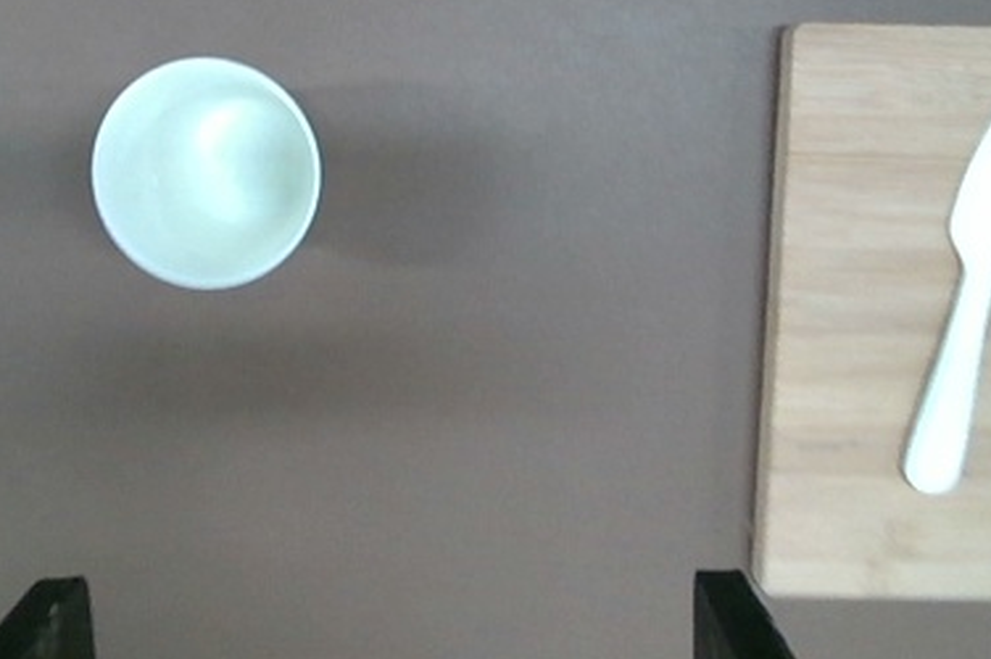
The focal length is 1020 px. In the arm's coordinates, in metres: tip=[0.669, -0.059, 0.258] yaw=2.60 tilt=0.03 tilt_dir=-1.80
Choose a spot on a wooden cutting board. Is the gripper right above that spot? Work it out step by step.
Wooden cutting board: at (873, 454)
Where the gripper would land: (433, 308)
Gap right in the image ≈ 0.182 m
Gap up in the image ≈ -0.062 m
Image right, in the arm's axes = (cos(yaw), sin(yaw)) = (cos(2.60), sin(2.60)) = (-0.857, 0.516)
Image up, in the arm's axes = (-sin(yaw), cos(yaw)) = (-0.516, -0.857)
Move = gap right · image right + gap up · image up = 0.182 · (-0.857, 0.516) + (-0.062) · (-0.516, -0.857) = (-0.124, 0.147) m
Goal = tip + move = (0.669, -0.059) + (-0.124, 0.147) = (0.545, 0.088) m
Distance to move = √((-0.124)² + 0.147²) = 0.192 m
Lined up (within 0.02 m)? 0.192 ≥ 0.02, so no
